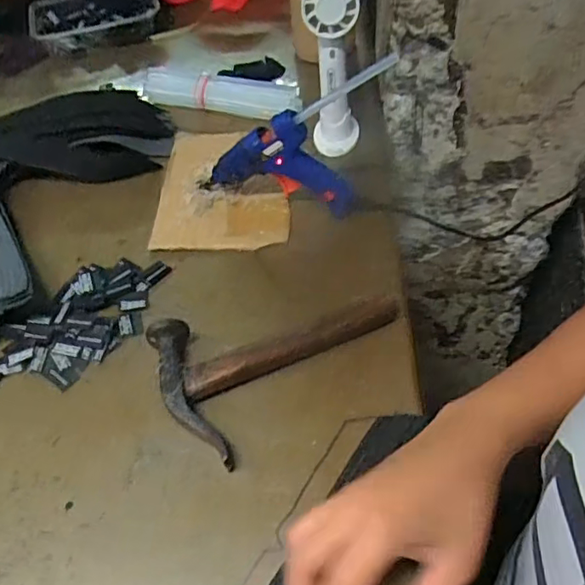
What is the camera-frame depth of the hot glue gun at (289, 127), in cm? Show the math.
Edge pixels: (200, 185), (397, 54)
Actual size across the line of sight ~ 20.2 cm
Size in pixels = sqrt((397 - 200)**2 + (185 - 54)**2) = 237 px
Focal length ~ 560 px
Depth = focal length * actual size / size in pixels = 560 * 20.2 / 237 = 47.7 cm
